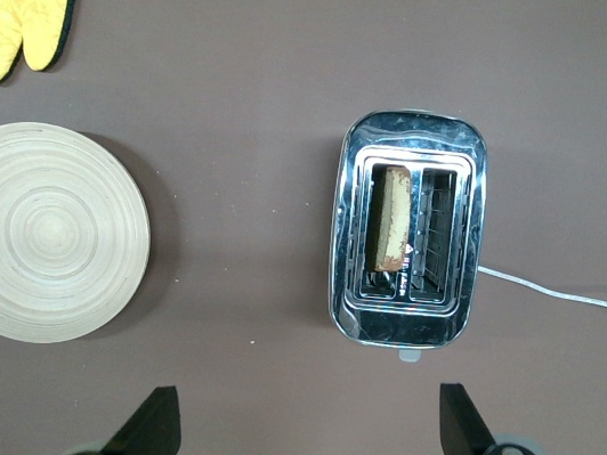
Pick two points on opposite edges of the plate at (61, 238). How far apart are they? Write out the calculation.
Real size ≈ 29.6 cm
Edges: (61, 128), (61, 340)
Size in pixels = 340 - 128 = 212 px
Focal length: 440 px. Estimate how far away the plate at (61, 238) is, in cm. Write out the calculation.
Depth = focal length · real size / size in pixels = 440 · 29.6 / 212 = 61.4 cm
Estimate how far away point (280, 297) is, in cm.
64.4
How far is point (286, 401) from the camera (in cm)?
65.7
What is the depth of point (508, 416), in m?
0.659
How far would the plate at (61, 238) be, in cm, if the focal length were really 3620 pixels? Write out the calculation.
Depth = focal length · real size / size in pixels = 3620 · 29.6 / 212 = 505.4 cm
